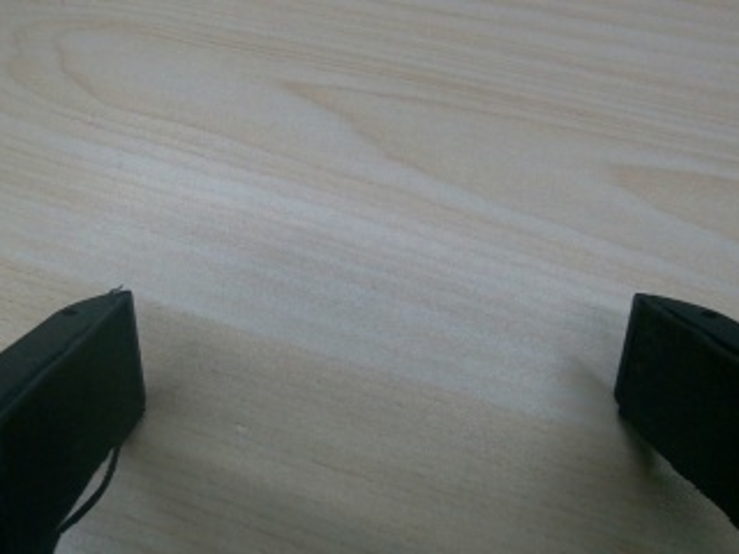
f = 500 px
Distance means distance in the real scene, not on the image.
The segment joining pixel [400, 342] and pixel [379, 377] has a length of 0.009 m.
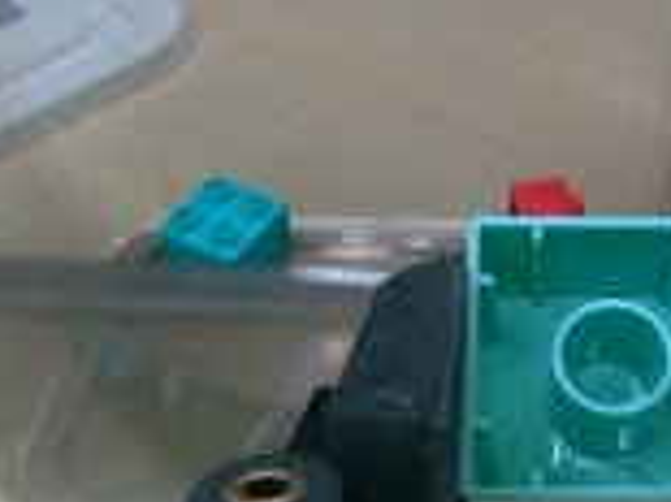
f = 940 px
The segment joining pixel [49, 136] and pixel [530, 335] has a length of 0.256 m.
